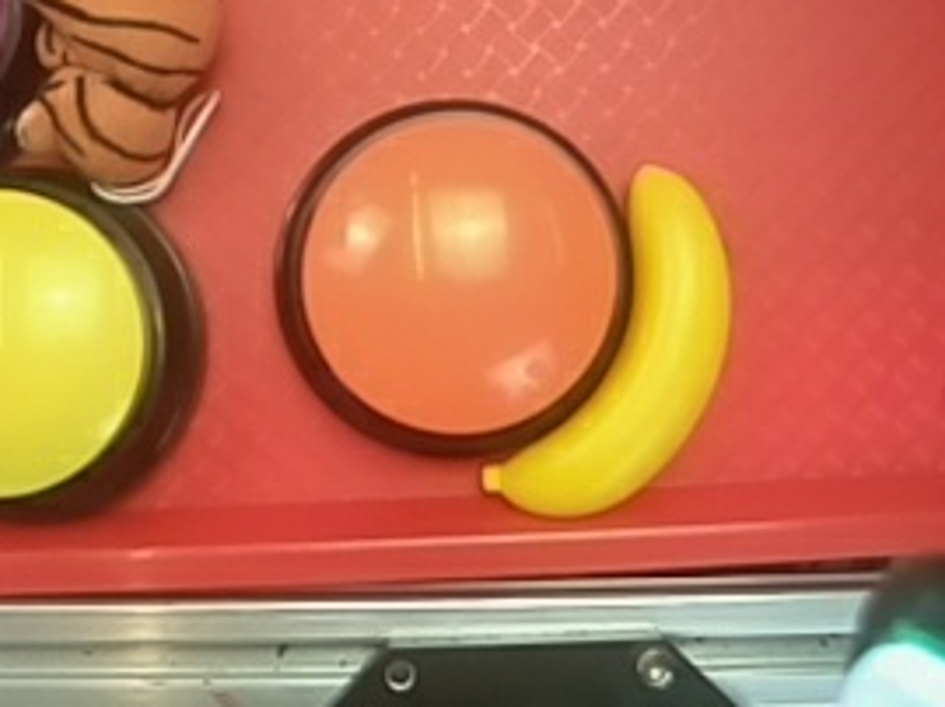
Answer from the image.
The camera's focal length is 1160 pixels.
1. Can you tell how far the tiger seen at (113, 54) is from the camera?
About 25.7 cm.
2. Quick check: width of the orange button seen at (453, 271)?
Around 7.8 cm, I'd say.
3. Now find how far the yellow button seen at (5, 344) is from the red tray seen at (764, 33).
roughly 20.0 cm
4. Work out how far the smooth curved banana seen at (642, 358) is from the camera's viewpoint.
I'd estimate 27.0 cm.
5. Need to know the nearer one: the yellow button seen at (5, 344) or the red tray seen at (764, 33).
Looks like the yellow button.
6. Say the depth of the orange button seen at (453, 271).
Around 25.8 cm.
